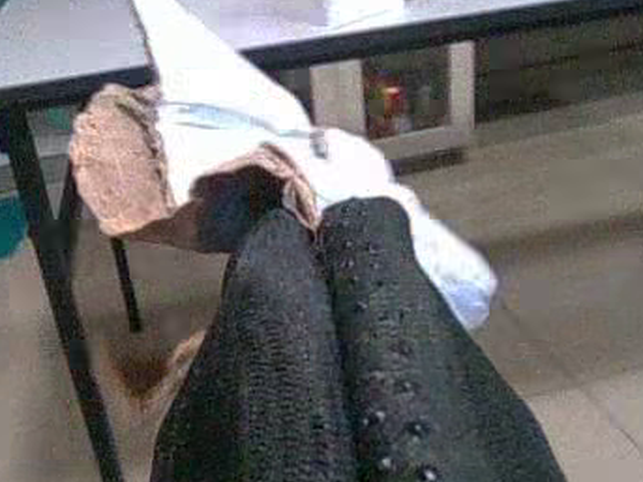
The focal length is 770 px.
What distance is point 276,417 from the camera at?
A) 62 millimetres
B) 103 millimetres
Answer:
A
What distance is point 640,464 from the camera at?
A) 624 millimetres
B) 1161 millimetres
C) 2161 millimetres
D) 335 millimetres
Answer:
B
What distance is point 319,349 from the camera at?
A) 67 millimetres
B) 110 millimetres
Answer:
A
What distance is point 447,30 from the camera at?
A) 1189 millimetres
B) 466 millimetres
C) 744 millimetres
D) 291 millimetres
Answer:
C
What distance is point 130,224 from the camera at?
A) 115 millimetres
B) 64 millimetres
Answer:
A
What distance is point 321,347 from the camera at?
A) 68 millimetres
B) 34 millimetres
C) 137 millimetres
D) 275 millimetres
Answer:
A
